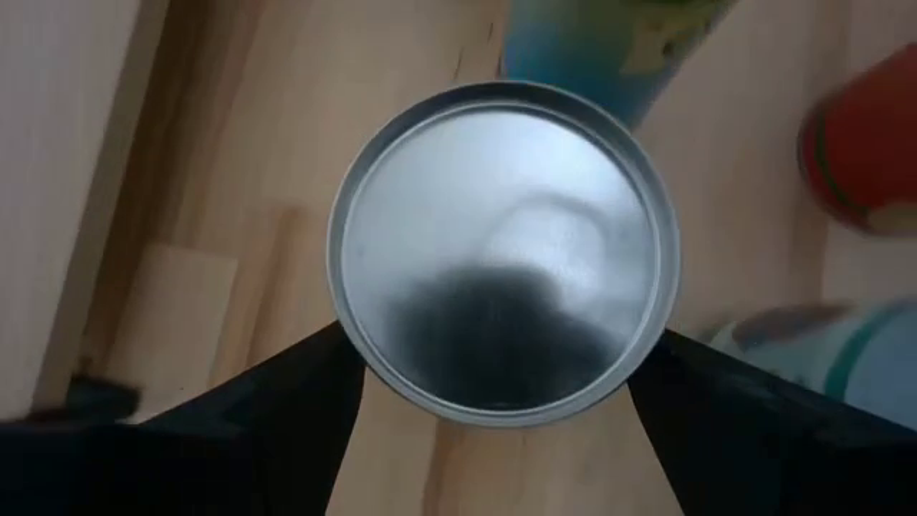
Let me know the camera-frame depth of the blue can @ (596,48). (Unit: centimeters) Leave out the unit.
11.8

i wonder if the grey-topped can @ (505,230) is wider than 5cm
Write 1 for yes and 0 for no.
1

